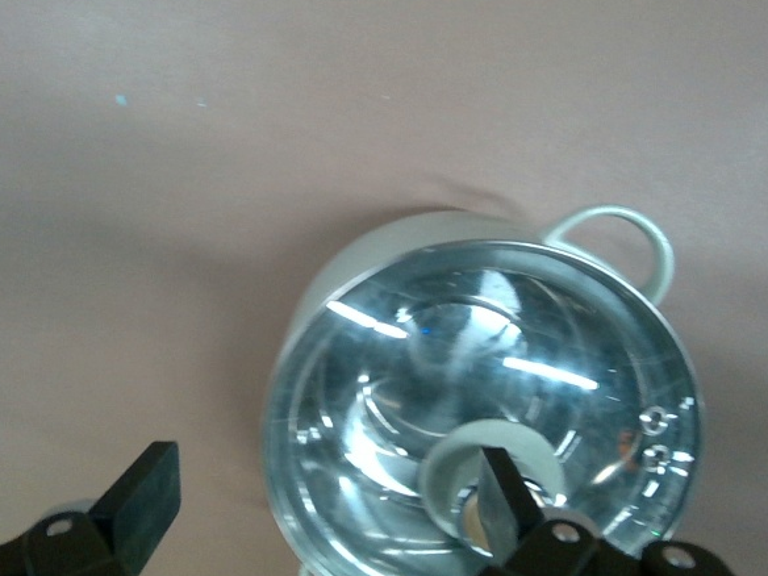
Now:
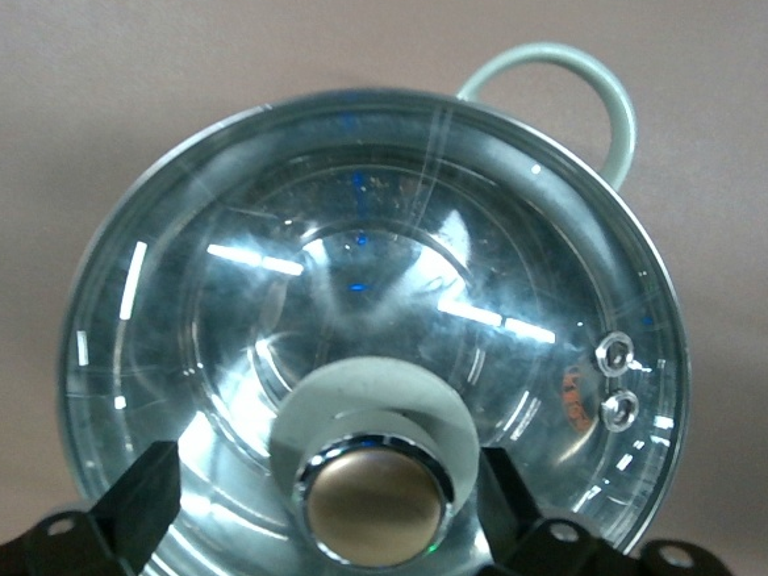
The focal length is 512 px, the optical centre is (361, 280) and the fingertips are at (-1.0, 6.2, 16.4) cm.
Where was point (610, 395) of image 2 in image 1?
[648, 447]
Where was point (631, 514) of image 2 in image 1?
[651, 535]
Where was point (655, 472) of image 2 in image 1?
[674, 500]
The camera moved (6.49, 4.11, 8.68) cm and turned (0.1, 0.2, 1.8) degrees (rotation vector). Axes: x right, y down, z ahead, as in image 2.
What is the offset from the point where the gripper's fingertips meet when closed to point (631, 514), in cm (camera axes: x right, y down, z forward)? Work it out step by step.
In image 1: (651, 535)
Lens distortion: small, but the parallax is too slight for a reliable depth
Estimated depth ≈ 20.3 cm
Right of the camera ≈ 10.9 cm
Down from the camera ≈ 9.4 cm
From the fingertips = (right, down, depth) - fingertips = (10.9, 9.4, 20.3) - (-1.0, 6.2, 16.4) = (11.9, 3.2, 3.9) cm
Between the fingers? no
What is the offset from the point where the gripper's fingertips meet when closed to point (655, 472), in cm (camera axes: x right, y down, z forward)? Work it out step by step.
In image 1: (674, 500)
Lens distortion: small, but the parallax is too slight for a reliable depth
Estimated depth ≈ 19.9 cm
Right of the camera ≈ 11.6 cm
Down from the camera ≈ 7.6 cm
From the fingertips = (right, down, depth) - fingertips = (11.6, 7.6, 19.9) - (-1.0, 6.2, 16.4) = (12.6, 1.4, 3.5) cm
Between the fingers? no
